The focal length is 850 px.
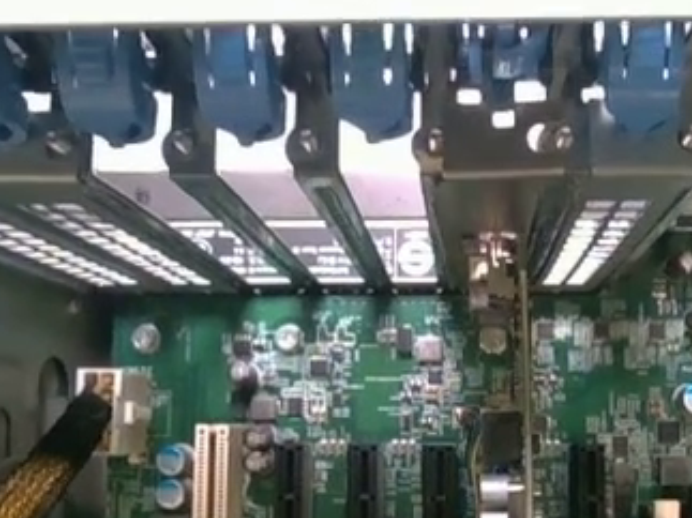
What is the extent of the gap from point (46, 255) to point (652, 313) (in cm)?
15.9

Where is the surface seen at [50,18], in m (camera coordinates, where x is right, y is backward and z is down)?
(-0.033, -0.102, -0.027)

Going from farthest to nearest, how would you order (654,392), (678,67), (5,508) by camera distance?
(654,392)
(5,508)
(678,67)

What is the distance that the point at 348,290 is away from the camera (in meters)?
0.243

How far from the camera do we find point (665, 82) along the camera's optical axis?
12.1 centimetres

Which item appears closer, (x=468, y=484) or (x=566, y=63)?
(x=566, y=63)

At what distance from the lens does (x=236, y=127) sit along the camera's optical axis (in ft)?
0.436

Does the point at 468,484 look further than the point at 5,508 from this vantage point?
Yes

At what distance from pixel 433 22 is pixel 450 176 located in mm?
42

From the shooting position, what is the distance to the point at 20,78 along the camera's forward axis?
0.141 m

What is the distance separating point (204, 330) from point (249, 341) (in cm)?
1.4

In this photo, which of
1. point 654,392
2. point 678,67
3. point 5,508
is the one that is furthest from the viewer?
point 654,392

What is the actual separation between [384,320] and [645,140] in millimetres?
122

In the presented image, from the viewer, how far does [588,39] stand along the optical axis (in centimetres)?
13.0

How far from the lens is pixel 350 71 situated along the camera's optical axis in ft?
0.412

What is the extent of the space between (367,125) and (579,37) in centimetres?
3.6

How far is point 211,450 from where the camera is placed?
0.749 feet

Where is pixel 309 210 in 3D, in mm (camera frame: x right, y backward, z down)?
(-7, -167, -9)

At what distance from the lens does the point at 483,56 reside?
0.134 metres

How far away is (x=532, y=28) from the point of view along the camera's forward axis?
0.128 m

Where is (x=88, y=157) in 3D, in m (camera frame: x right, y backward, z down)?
(-0.041, -0.145, -0.016)

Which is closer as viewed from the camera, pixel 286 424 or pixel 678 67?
pixel 678 67
